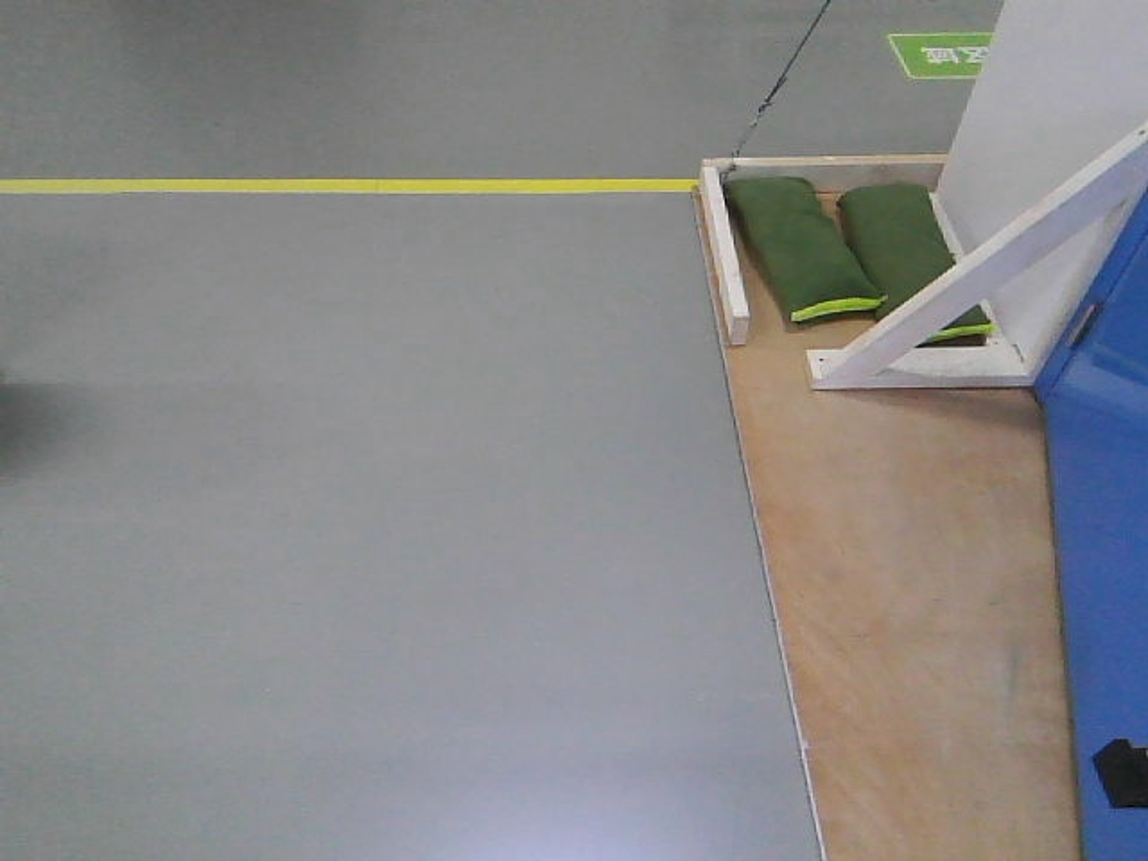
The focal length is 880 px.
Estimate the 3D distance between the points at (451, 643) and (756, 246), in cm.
108.2
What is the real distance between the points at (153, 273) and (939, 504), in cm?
172.3
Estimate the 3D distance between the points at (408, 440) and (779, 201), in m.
0.975
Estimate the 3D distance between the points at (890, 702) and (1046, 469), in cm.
53.5
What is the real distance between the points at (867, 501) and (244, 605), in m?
1.073
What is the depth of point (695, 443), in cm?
164.3
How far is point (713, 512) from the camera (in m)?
1.547
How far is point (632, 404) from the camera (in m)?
1.704
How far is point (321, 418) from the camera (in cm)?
168.8
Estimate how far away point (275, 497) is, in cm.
158.5
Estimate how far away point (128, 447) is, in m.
1.678
